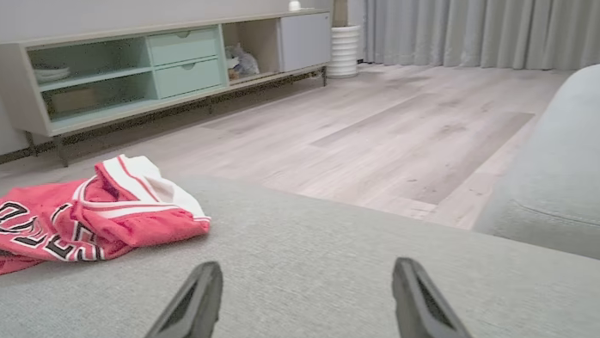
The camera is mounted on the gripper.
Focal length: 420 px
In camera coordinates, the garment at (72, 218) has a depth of 36.0 centimetres.
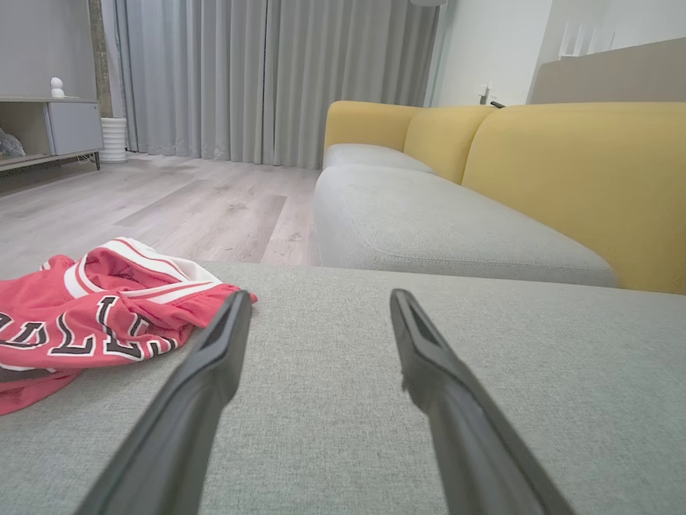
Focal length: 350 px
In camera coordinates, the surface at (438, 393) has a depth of 7.5 centimetres.
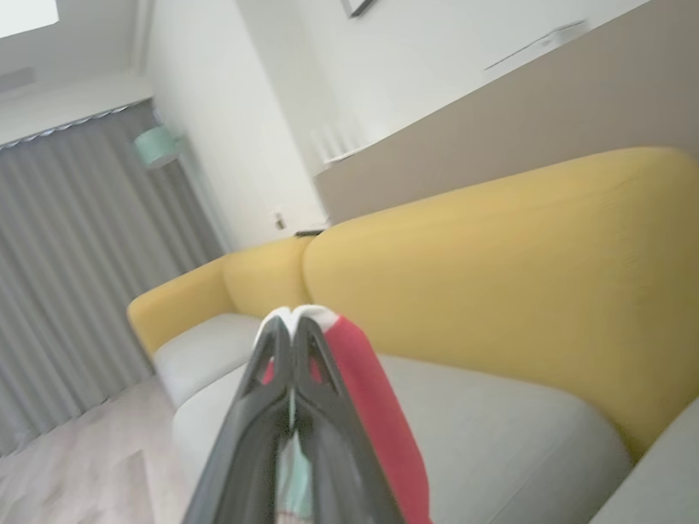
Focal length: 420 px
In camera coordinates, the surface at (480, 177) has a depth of 119.4 centimetres.
